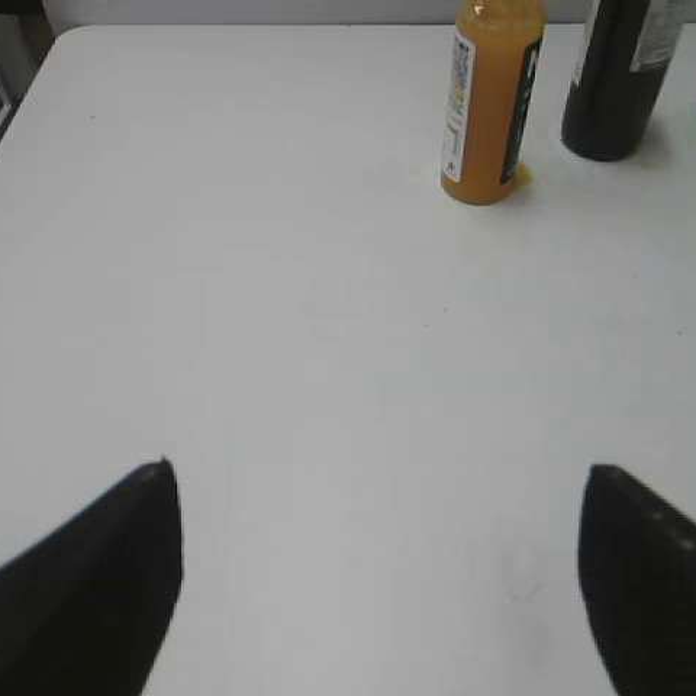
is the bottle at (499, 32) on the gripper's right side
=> Yes
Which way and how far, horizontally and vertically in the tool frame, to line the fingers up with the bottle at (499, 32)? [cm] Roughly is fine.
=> Right: 7cm, up: 9cm
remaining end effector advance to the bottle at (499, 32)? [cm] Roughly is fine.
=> 31cm
